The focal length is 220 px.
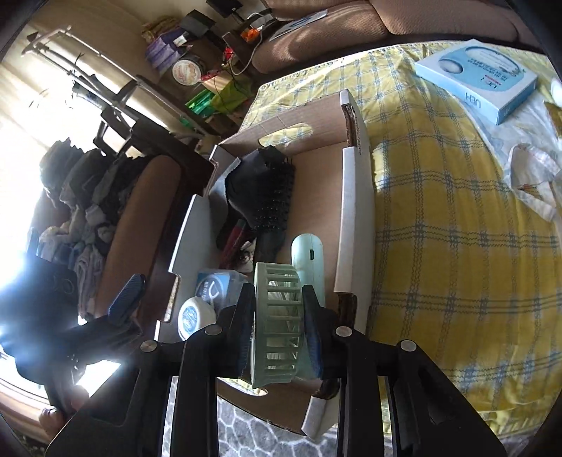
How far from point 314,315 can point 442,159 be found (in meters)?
0.164

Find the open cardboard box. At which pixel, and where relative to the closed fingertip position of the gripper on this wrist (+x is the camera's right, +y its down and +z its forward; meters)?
(355, 211), offset (0.041, -0.048, -0.020)

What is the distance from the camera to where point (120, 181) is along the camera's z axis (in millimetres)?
673

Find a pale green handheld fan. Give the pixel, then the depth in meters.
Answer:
(278, 327), 0.101 meters

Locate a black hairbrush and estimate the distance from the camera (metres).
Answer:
(270, 197), 0.223 metres

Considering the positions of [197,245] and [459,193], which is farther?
[197,245]

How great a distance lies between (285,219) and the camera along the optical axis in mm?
214

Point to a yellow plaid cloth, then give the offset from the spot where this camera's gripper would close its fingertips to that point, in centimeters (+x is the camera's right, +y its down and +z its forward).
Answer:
(457, 246), offset (12.5, -2.7, -1.8)

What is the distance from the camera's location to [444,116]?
147 millimetres

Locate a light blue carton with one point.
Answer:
(481, 79)

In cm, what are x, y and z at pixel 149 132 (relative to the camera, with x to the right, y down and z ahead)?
(-47.8, -38.2, 64.7)

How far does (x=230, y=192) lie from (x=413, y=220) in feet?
0.553

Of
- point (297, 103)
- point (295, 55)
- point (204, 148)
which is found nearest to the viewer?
point (297, 103)

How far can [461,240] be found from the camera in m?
0.110

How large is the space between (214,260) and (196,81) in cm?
158.9

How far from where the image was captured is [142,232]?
2.132ft

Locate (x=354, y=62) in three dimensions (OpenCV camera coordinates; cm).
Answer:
(14.0, -30.7, 27.8)

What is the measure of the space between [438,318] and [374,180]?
0.128m

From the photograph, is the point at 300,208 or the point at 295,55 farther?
the point at 295,55

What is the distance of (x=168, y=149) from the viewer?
71.4 centimetres

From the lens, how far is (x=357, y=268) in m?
0.102

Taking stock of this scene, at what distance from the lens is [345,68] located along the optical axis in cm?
28.2
